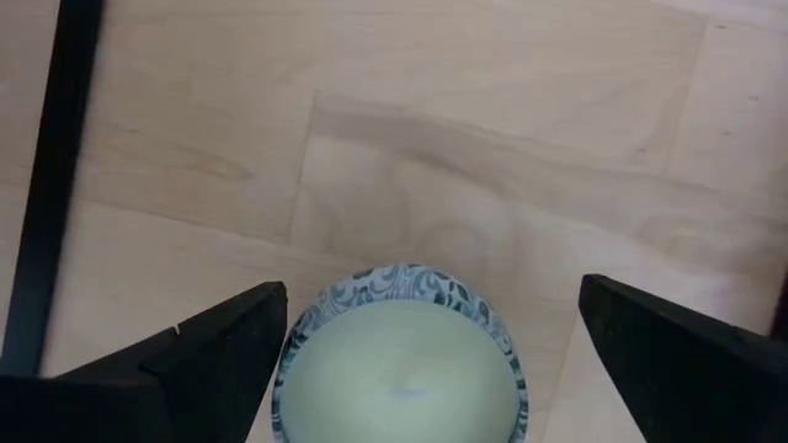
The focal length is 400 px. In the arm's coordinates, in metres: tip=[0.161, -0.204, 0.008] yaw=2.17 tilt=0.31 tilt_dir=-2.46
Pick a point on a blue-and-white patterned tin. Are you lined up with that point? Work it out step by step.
Blue-and-white patterned tin: pixel (397, 357)
Spot straight below the gripper: (435, 291)
Offset right in the picture ≈ -0.009 m
Offset up in the picture ≈ -0.012 m
Picture right, in the arm's axes = (cos(yaw), sin(yaw)) = (cos(2.17), sin(2.17)) = (-0.564, 0.826)
Picture up, in the arm's axes = (-sin(yaw), cos(yaw)) = (-0.826, -0.564)
Move = offset right · picture right + offset up · picture up = -0.009 · (-0.564, 0.826) + (-0.012) · (-0.826, -0.564) = (0.015, -0.001) m
New position = tip + move = (0.161, -0.204) + (0.015, -0.001) = (0.176, -0.205) m
Distance to move = √(0.015² + (-0.001)²) = 0.015 m
Lined up (within 0.02 m)? 0.015 < 0.02, so yes
